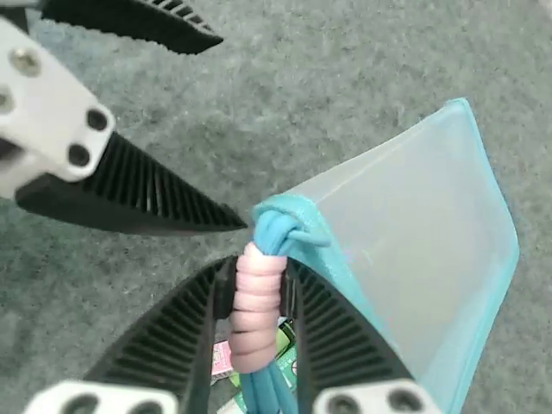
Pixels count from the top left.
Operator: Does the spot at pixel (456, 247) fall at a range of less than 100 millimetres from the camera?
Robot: No
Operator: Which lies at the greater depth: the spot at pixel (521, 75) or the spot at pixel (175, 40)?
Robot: The spot at pixel (521, 75)
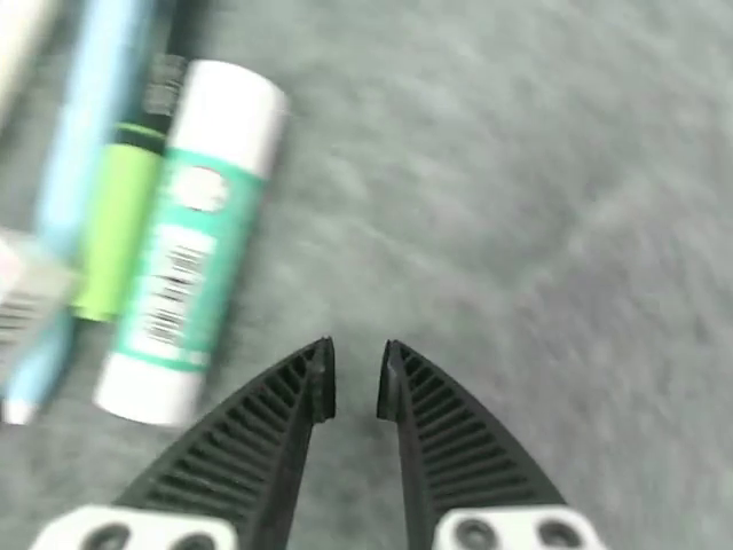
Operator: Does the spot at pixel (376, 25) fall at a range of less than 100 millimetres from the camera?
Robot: No
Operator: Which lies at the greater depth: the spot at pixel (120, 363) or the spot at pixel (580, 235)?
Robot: The spot at pixel (580, 235)
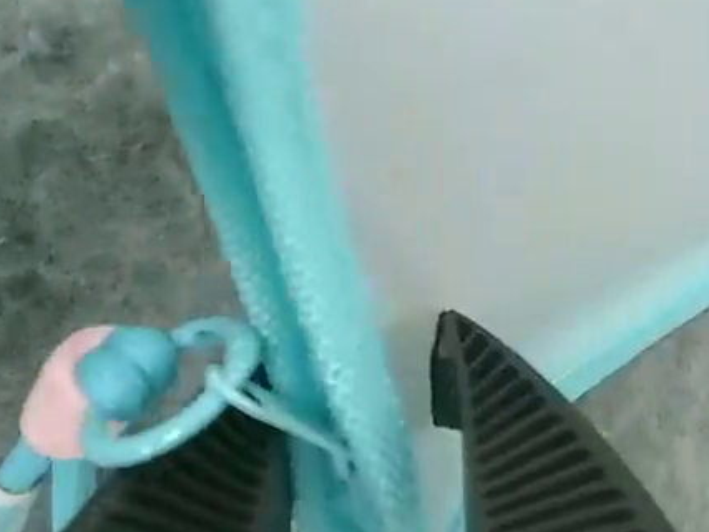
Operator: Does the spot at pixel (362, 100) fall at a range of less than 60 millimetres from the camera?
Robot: No
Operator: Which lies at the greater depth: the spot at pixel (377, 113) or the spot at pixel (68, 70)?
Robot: The spot at pixel (68, 70)
